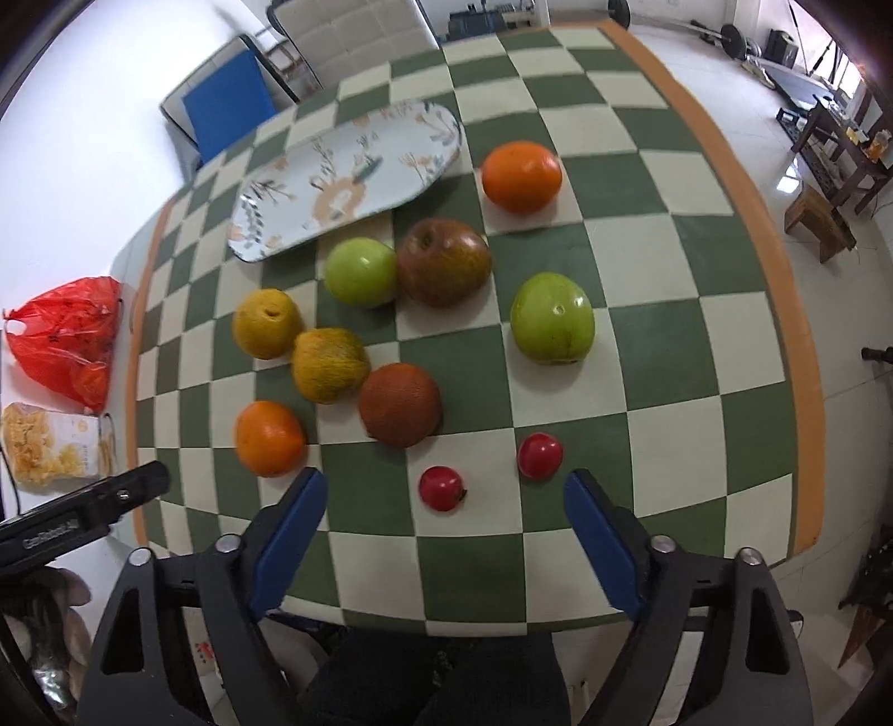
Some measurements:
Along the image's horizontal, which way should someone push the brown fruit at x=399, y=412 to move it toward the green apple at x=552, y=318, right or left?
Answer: Right.
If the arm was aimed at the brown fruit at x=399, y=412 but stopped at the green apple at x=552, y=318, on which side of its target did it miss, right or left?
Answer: Right.
